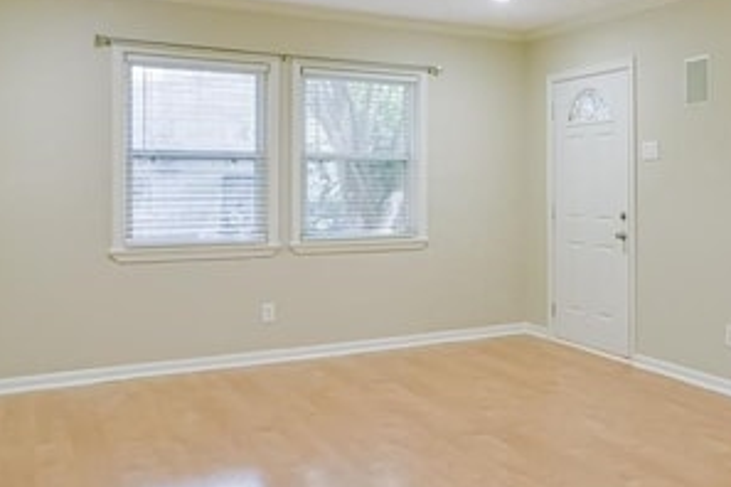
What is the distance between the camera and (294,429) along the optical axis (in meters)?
4.31

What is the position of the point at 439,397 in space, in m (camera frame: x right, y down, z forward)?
(0.46, 0.91, 4.77)

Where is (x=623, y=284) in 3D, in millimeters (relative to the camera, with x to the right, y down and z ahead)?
(1849, 294, 5428)

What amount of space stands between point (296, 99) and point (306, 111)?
0.12m

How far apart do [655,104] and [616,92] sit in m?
0.42

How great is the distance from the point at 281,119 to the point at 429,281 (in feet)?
5.64

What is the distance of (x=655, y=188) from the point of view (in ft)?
16.7

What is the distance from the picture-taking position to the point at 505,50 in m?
6.43

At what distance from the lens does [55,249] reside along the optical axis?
532 centimetres

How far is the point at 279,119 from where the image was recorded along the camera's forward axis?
5.76 metres

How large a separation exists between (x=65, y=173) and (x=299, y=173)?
4.86 ft

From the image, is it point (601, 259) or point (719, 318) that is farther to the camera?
point (601, 259)

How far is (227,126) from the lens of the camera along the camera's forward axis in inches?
223

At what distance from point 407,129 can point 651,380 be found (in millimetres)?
2687

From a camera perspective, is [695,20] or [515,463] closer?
[515,463]

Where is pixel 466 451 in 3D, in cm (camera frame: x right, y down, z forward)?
(50, 99, 382)

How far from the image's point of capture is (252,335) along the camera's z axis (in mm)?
5808

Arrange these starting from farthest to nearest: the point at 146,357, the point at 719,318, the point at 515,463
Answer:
the point at 146,357, the point at 719,318, the point at 515,463

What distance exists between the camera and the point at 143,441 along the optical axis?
13.9ft

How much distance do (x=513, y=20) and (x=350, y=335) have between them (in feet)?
8.97

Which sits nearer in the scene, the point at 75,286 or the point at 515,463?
the point at 515,463

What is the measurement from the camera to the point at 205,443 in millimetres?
4159

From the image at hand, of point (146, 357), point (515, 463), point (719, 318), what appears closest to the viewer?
point (515, 463)
